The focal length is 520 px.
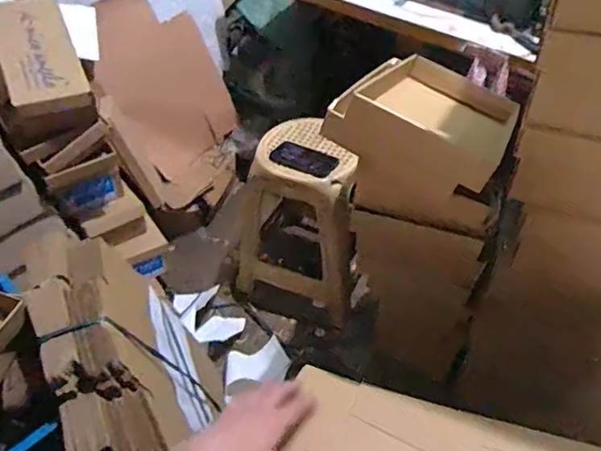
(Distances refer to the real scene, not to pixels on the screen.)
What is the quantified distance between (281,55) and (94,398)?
137.5 cm

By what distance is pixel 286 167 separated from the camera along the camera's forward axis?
1180 mm

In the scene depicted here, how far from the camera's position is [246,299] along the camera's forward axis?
1452 mm

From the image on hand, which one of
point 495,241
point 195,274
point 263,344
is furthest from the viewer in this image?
point 195,274

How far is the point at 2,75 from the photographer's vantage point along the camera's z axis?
1.111 metres

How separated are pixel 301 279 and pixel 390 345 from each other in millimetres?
294

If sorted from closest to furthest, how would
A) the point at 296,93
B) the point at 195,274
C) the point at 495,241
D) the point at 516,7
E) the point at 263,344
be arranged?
the point at 495,241
the point at 516,7
the point at 263,344
the point at 195,274
the point at 296,93

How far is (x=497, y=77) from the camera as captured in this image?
1.093 m

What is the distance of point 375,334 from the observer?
1342mm

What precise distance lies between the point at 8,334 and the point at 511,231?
730mm

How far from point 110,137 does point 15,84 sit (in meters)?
0.219

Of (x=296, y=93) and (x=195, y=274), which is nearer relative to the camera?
(x=195, y=274)

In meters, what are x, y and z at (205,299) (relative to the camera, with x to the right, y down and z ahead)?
(-0.266, 0.205, 1.435)

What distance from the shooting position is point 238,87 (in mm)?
1788

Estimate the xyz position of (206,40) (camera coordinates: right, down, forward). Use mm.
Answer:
(-305, -601, 1675)

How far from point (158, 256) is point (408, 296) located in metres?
0.673

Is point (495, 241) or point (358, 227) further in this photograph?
point (358, 227)

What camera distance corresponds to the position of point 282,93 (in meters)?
1.789

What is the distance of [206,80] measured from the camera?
172.5 centimetres

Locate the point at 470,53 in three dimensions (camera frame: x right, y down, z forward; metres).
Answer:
(0.364, -0.369, 1.107)

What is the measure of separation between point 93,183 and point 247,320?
53.8cm

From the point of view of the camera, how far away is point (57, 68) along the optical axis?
1.090m

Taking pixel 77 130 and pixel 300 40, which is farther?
pixel 300 40
